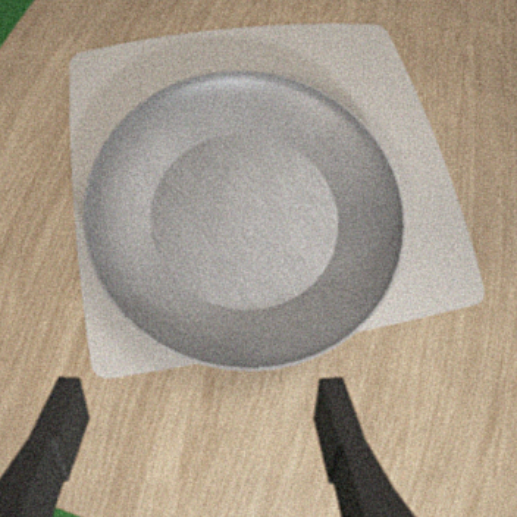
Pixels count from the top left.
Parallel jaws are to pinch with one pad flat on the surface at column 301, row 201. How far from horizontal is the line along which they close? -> ~90 deg.
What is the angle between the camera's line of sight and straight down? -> ~17 deg.
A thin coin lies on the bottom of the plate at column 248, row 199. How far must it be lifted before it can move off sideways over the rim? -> ~3.3 cm.
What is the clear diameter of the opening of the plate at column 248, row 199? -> ~25.2 cm.
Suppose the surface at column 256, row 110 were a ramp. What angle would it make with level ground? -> ~27 deg.
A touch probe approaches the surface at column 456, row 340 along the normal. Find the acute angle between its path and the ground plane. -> ~90 deg.
